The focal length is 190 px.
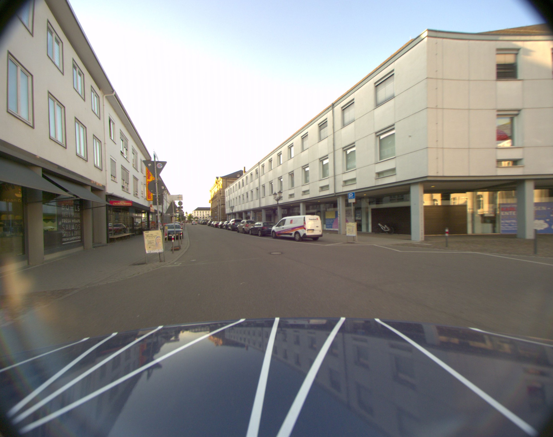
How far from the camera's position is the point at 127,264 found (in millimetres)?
8099

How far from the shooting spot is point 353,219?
19.5 m

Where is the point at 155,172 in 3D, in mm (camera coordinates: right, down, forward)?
(-4924, -1927, 7859)

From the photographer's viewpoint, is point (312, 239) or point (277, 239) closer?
point (312, 239)

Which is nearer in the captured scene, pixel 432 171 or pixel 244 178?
pixel 432 171

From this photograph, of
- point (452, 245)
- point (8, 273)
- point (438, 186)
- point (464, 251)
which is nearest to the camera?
point (8, 273)

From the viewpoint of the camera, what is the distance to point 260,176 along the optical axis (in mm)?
34179

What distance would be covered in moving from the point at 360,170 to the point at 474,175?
6.17 meters

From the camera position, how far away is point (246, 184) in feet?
139

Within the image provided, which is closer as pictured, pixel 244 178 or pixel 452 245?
pixel 452 245

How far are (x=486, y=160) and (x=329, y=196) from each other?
10050 mm

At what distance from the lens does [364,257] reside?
784cm

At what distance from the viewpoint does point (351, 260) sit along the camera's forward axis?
7367 millimetres

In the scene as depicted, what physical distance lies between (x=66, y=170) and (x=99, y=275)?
6.73 m

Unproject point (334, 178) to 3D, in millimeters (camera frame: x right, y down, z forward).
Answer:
(5006, -3683, 17119)

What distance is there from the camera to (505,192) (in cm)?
1598

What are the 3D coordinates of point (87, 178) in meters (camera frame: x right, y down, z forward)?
(-11.23, -2.49, 11.48)

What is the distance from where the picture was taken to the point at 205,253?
9949 millimetres

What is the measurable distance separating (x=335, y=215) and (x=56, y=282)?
817 inches

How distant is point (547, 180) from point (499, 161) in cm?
298

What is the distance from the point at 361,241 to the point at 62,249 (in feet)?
55.9

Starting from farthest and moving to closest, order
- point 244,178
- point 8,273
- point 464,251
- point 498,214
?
point 244,178, point 498,214, point 464,251, point 8,273

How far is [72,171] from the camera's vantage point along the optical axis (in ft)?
32.6
